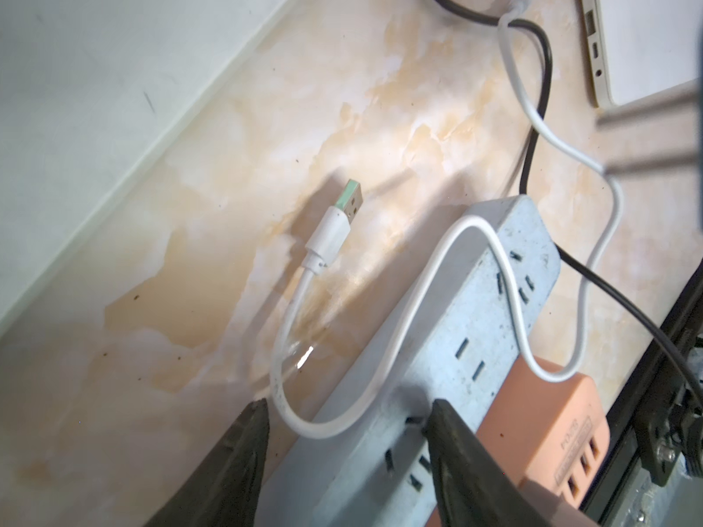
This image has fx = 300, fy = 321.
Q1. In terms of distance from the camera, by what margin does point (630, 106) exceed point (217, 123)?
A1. 13.4cm

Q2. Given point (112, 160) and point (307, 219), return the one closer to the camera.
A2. Point (112, 160)

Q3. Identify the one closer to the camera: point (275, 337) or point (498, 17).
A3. Point (275, 337)

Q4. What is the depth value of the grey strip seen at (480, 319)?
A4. 10.9cm

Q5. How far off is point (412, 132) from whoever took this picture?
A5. 12.2cm

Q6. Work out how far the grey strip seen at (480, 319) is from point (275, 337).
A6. 7.3cm

